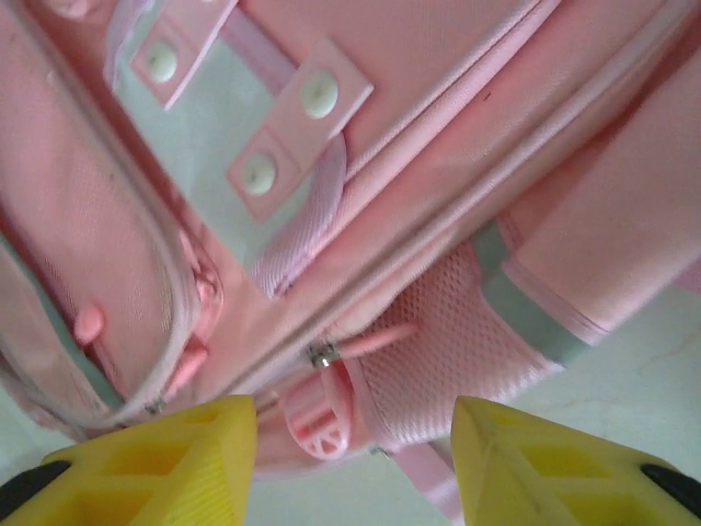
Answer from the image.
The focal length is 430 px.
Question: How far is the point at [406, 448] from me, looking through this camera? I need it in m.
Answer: 0.232

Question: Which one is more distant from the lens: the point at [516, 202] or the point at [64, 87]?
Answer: point at [64, 87]

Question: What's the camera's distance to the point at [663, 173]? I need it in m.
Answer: 0.104

